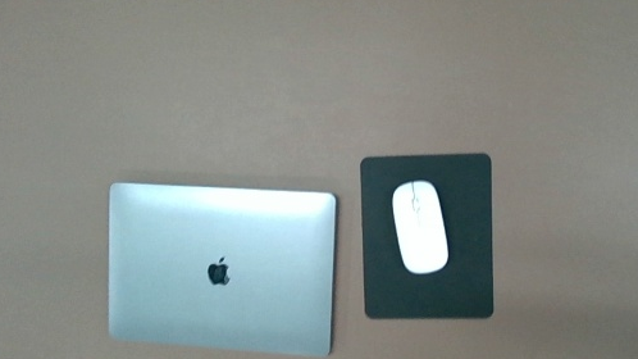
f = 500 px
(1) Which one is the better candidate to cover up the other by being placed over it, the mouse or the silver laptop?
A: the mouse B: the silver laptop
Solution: B: the silver laptop
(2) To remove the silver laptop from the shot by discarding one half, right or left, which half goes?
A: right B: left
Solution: B: left
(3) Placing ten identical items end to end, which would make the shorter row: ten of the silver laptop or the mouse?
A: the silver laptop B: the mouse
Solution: B: the mouse
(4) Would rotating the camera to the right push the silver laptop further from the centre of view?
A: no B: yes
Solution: B: yes
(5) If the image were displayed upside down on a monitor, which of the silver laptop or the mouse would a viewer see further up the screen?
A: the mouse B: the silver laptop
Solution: B: the silver laptop
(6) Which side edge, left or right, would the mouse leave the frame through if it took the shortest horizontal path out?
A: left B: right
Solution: B: right
